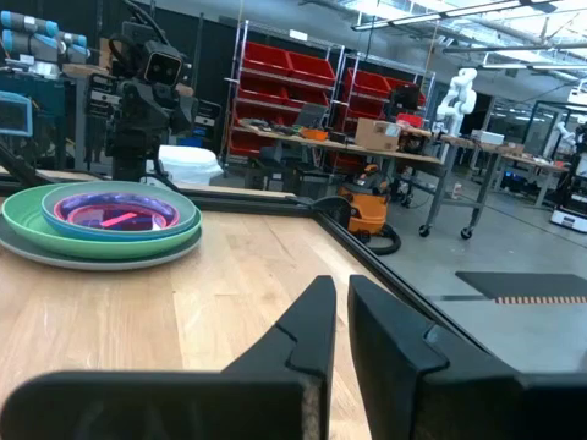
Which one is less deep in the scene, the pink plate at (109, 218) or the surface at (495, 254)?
The pink plate at (109, 218).

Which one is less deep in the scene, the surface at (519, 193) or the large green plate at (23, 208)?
The large green plate at (23, 208).

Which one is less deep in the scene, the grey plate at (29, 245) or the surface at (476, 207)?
The grey plate at (29, 245).

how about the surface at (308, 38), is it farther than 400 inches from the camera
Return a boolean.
False

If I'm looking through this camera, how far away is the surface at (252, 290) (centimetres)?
About 48.9 centimetres.

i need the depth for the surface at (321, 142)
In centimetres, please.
About 315.1 centimetres.

